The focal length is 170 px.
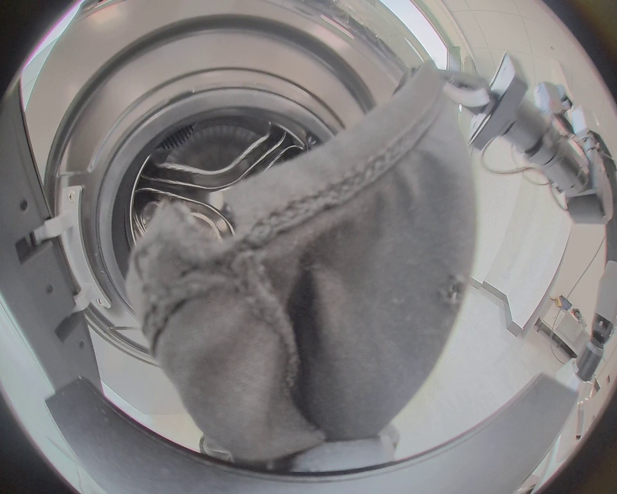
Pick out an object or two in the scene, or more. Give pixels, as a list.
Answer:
- cloth [334, 277]

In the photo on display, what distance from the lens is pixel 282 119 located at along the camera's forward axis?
13.1 centimetres

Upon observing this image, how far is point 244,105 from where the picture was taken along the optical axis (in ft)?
0.349

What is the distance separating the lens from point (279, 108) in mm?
120
